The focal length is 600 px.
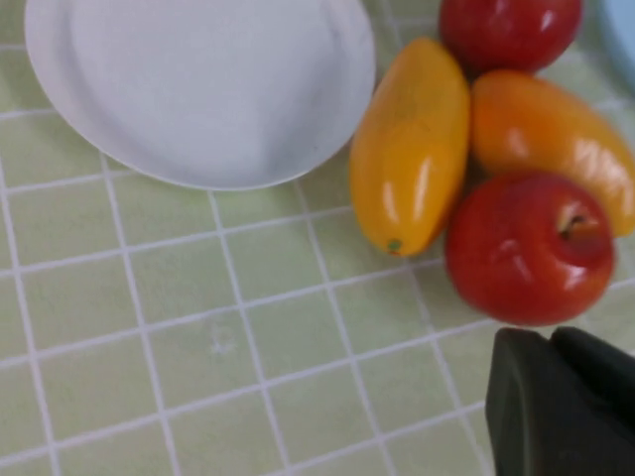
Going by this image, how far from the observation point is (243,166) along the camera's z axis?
32.2 cm

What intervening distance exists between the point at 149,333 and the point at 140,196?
7.1 centimetres

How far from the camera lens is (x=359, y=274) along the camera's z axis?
0.321m

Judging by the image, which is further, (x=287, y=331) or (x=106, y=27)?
(x=106, y=27)

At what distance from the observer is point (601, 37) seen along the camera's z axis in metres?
0.424

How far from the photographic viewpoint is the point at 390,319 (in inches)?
12.47

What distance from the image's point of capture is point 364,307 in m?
0.316

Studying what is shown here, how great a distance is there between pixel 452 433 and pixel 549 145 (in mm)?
158

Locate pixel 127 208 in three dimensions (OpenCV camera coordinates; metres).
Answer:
(-0.095, -0.019, 0.305)

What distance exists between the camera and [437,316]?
0.324 metres

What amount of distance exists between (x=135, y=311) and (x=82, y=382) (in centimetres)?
3.9

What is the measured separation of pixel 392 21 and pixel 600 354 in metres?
0.334

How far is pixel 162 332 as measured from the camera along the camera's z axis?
0.288 m

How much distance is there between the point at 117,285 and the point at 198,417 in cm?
7.5

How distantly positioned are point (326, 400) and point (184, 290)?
0.089 metres

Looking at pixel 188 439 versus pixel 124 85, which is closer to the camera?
pixel 188 439

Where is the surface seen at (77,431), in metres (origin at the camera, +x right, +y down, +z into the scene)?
(-0.104, 0.082, 0.267)

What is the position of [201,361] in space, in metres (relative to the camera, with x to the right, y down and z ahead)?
(-0.054, 0.056, 0.288)

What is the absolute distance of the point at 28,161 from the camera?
0.992 feet

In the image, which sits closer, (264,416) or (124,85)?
(264,416)

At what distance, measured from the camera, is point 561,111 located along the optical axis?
320 mm
